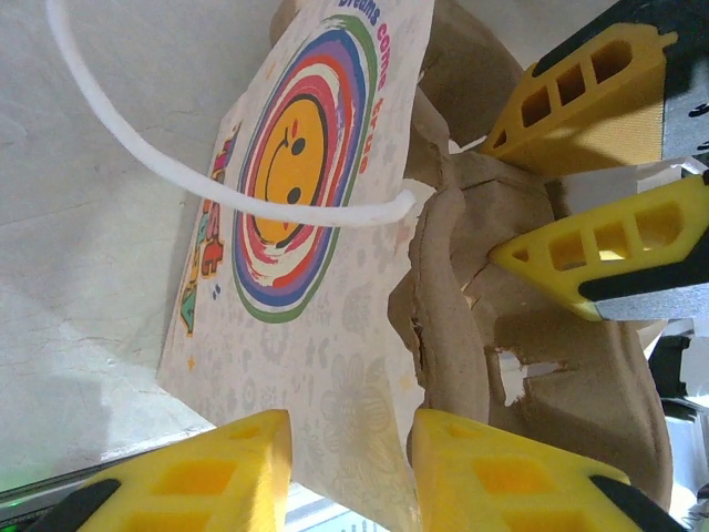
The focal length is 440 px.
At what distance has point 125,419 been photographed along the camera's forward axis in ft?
0.98

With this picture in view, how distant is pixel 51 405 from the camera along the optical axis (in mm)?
278

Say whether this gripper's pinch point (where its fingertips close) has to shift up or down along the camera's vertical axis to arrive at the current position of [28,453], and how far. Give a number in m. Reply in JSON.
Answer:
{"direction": "down", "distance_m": 0.082}

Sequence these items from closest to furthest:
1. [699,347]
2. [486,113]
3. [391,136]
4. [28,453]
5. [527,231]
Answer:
[391,136]
[527,231]
[486,113]
[28,453]
[699,347]

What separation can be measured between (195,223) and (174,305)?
59mm

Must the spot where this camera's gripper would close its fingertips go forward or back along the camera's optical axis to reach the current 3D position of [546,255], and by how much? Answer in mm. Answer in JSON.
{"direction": "forward", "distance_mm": 33}

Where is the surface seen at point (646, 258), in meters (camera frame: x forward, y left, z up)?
(0.105, -0.073, 0.002)

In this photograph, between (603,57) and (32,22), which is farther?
(32,22)

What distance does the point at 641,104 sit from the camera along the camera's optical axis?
0.12m

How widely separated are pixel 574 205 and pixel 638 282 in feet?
0.20

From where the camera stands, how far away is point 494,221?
0.13 meters

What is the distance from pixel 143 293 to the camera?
1.016ft

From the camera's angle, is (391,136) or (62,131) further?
(62,131)

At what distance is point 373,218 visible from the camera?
10.6cm

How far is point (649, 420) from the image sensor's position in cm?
13.1

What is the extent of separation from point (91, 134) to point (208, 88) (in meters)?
0.10

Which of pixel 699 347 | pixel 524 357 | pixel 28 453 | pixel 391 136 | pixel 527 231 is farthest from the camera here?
pixel 699 347

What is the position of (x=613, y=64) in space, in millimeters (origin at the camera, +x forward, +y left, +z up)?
(124, -76, 58)

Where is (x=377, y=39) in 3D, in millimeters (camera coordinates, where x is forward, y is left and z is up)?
(133, -9, 70)

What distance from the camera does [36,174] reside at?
28.2 cm

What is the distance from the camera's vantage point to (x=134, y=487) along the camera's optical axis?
61 mm

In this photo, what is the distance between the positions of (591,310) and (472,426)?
6.2cm

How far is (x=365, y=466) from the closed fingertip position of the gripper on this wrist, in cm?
2.0

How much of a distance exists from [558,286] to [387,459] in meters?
0.07

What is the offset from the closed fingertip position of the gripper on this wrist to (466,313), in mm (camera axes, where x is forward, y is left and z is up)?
(11, -28, 24)

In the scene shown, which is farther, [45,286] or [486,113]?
[45,286]

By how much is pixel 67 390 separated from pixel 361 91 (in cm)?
27.5
